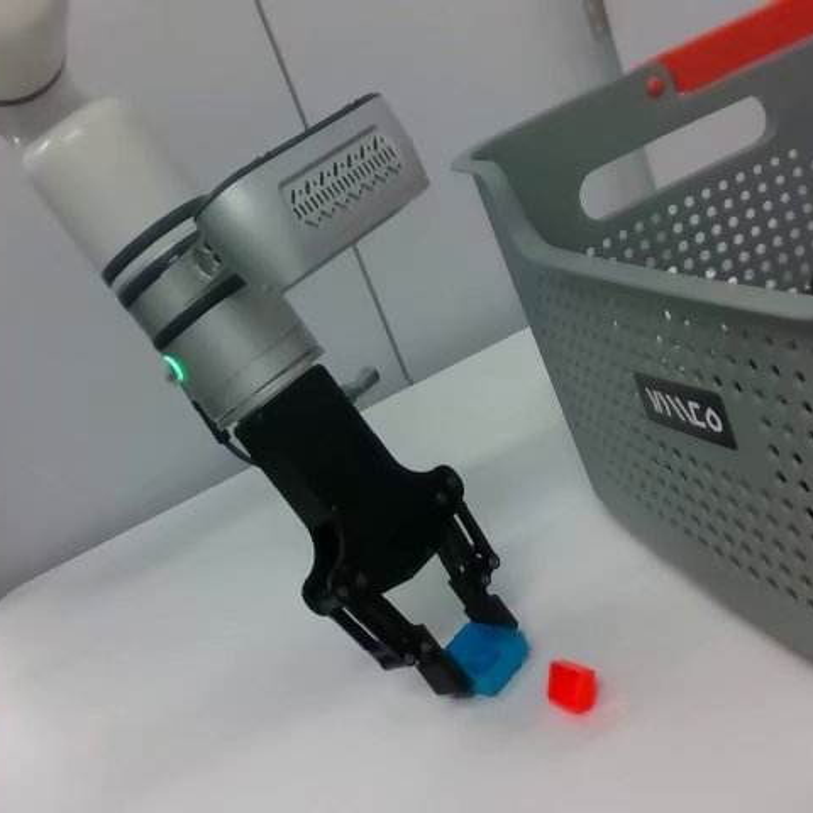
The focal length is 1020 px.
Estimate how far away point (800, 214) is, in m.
0.565
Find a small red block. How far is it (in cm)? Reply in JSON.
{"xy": [569, 693], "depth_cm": 41.6}
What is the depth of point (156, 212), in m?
0.414
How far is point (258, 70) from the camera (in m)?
0.764
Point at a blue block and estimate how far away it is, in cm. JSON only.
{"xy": [492, 652], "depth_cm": 45.6}
